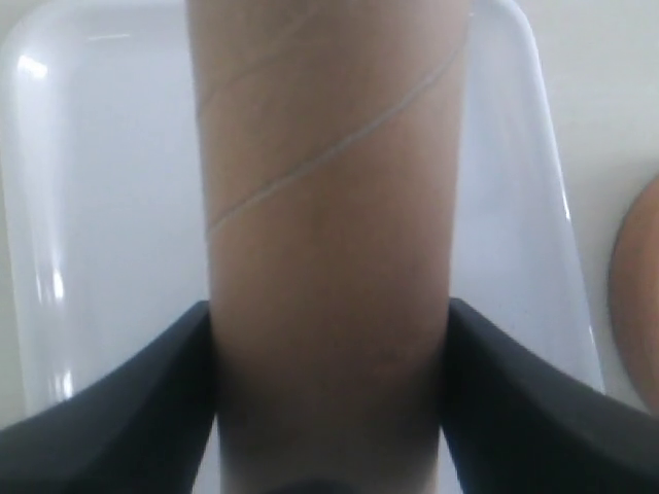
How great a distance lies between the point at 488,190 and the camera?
20.3cm

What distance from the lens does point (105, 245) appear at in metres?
0.175

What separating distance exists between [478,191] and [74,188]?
14.9cm

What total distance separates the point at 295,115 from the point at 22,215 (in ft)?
0.419

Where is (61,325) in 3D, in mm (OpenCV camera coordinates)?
(-87, 33, 167)

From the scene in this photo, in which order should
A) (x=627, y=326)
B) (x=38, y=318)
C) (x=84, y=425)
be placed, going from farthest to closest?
(x=627, y=326), (x=38, y=318), (x=84, y=425)

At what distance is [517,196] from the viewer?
0.203 metres

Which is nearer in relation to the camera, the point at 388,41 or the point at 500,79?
the point at 388,41

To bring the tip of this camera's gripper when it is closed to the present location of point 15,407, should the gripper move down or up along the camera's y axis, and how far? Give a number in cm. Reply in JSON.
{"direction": "down", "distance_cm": 2.7}

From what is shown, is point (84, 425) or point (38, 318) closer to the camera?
point (84, 425)

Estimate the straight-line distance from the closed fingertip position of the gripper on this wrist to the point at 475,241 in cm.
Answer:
10.1

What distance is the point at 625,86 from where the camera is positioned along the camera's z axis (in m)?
0.222

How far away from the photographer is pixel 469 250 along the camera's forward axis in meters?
0.199

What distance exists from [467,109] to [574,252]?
7.1 centimetres

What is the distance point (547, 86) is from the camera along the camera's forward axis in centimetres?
21.4

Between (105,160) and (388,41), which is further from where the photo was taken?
(105,160)

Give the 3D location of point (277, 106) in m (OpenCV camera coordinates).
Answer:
(-0.008, -0.019, 0.083)

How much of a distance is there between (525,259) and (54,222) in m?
0.173

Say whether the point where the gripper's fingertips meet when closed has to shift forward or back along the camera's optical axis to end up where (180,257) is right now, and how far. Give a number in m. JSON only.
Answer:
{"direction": "forward", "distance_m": 0.059}

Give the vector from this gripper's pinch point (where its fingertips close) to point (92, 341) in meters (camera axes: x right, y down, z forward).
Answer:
(-0.080, 0.007, 0.051)

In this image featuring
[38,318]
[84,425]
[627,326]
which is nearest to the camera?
[84,425]

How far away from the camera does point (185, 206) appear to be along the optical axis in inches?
7.14

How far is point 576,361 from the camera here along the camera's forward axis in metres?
0.198

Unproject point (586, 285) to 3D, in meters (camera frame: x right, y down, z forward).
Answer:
(0.104, 0.025, 0.206)

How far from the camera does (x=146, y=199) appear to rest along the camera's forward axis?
0.588ft

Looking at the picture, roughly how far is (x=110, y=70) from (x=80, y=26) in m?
0.018

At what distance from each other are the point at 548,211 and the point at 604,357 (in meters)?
0.063
